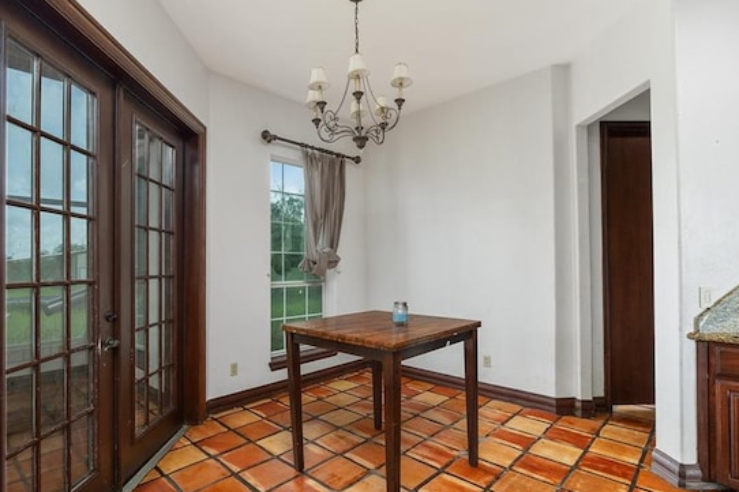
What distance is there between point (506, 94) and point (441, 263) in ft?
5.43

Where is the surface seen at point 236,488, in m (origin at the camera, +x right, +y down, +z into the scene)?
(-0.74, 1.34, 2.08)

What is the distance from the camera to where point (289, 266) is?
396 centimetres

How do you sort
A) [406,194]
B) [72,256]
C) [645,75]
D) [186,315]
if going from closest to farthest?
[72,256] < [645,75] < [186,315] < [406,194]

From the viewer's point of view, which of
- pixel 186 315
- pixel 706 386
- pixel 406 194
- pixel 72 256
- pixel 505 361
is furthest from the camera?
pixel 406 194

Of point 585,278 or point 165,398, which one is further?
point 585,278

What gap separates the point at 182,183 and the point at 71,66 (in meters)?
1.26

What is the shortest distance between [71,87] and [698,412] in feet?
11.7

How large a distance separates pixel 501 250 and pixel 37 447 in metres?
3.33

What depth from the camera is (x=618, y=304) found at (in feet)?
10.9

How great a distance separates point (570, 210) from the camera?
10.7 ft

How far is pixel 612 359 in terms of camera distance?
328 cm

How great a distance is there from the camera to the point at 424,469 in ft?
7.52

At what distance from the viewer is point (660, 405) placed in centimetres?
232

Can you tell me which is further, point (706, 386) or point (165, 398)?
point (165, 398)

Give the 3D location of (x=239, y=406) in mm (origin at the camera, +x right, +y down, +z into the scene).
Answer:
(-1117, 1380, 3258)

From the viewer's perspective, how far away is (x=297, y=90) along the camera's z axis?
3675mm

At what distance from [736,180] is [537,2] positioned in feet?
5.01

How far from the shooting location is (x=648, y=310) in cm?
329

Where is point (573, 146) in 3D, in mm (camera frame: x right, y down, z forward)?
(1664, -808, 3259)

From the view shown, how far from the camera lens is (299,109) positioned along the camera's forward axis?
3.96 meters

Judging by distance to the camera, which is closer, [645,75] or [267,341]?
[645,75]

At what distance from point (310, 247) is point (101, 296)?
214cm
